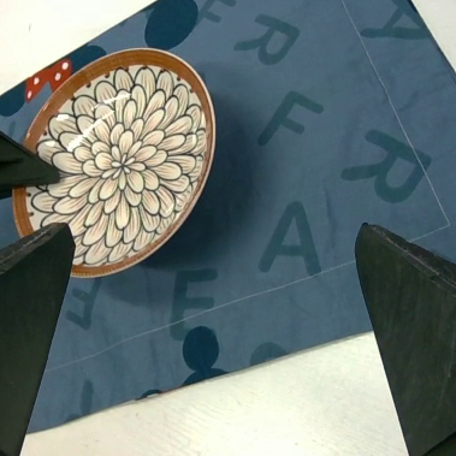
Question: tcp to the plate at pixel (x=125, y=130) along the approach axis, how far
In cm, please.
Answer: 23 cm

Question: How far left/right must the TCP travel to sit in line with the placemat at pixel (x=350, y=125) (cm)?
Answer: 11 cm right

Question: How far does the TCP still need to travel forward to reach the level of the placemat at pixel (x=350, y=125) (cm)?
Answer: 19 cm

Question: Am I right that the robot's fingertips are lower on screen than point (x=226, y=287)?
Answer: no

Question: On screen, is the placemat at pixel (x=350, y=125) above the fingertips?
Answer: yes

